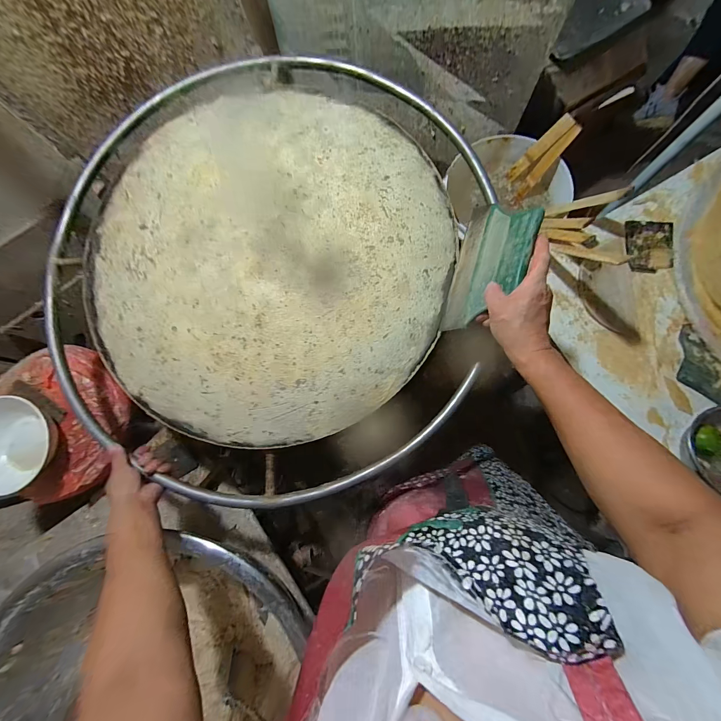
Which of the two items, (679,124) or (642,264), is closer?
(642,264)

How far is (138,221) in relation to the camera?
0.55 m

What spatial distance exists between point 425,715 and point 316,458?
2.660 ft

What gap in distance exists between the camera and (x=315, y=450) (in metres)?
0.96

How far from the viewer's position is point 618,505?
294 millimetres

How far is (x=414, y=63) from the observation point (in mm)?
712

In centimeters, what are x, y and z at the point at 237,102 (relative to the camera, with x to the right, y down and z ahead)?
(-22.9, -48.0, 58.0)

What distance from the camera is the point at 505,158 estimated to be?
767 mm

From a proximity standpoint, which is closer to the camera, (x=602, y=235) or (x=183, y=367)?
(x=183, y=367)

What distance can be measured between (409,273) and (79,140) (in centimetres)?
78.9

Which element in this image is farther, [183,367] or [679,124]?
[679,124]

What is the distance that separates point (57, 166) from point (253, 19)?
21.26 inches

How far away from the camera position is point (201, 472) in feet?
2.12

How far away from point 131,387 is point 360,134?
583 mm

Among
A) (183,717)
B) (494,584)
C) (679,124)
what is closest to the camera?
(494,584)

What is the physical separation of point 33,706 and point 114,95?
46.25 inches

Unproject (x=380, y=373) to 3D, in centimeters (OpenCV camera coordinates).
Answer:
(3.1, 2.1, 49.3)

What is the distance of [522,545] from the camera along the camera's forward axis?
225 millimetres

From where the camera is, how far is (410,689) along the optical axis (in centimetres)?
18.2

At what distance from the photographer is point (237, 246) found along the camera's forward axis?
1.754 ft

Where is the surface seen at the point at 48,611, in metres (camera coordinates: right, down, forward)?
(-0.569, 0.456, 0.568)

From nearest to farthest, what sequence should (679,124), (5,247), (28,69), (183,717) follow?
(183,717) → (28,69) → (5,247) → (679,124)

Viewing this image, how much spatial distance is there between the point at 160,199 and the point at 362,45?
0.58 m
